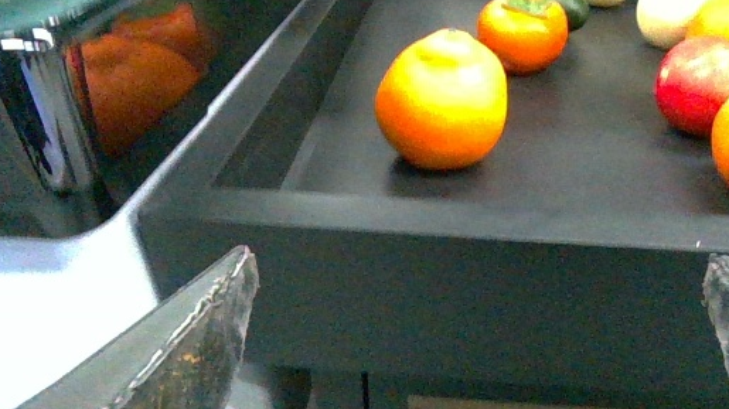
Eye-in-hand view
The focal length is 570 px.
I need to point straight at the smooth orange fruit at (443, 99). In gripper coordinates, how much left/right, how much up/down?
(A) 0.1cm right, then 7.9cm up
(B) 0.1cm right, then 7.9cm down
B
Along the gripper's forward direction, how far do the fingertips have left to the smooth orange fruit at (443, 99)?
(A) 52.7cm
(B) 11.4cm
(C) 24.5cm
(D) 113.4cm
C
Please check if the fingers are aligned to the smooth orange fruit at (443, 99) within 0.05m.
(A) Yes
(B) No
B
